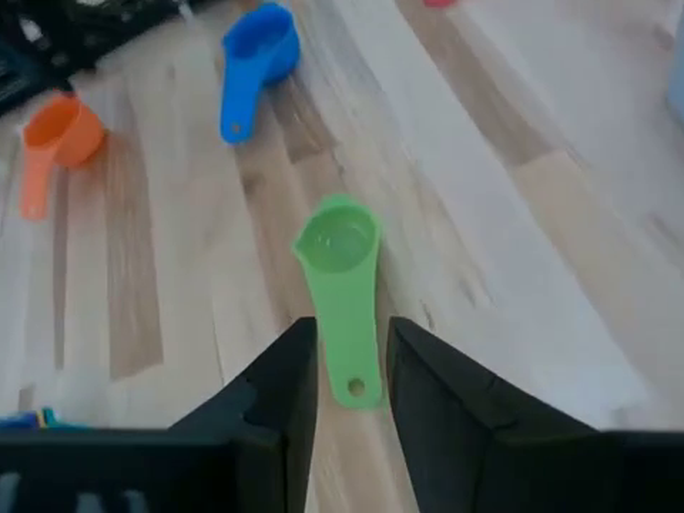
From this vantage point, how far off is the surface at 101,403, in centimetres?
31.5 cm.
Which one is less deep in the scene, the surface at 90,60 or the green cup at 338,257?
The green cup at 338,257.
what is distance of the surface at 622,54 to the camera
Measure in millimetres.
316 mm.
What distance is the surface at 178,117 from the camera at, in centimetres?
43.0 cm.
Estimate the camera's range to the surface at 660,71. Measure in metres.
0.302 m.
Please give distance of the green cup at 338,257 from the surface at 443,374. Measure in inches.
8.9 in.
